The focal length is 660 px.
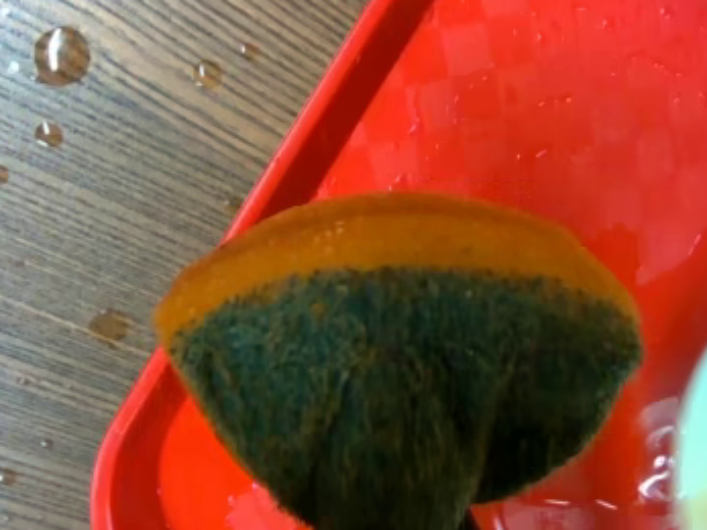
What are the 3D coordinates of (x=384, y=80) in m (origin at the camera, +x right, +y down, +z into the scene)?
(0.008, -0.046, 0.167)

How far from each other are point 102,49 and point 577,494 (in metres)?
0.176

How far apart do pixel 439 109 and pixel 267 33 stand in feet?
0.152

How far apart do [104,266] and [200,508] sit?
67 millimetres

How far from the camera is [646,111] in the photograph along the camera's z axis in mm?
181

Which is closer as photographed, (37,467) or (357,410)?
(357,410)

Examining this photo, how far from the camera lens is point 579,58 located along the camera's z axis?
0.176 metres

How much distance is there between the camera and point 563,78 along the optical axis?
0.576 feet

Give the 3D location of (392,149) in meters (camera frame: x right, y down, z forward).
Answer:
(0.010, -0.029, 0.171)

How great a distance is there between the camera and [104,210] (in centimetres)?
16.3

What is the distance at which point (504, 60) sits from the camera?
0.565 feet

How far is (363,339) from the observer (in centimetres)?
7.2

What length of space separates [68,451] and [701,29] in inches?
8.03

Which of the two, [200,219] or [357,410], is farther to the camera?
[200,219]

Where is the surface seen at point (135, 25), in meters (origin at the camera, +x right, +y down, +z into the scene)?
(-0.051, -0.056, 0.159)

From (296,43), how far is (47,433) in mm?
114

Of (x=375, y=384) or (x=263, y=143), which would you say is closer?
(x=375, y=384)

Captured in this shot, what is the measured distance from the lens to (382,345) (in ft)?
0.237

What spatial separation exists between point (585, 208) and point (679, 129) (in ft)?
0.119

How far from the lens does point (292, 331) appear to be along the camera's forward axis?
7.4 centimetres

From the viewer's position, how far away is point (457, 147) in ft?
0.568
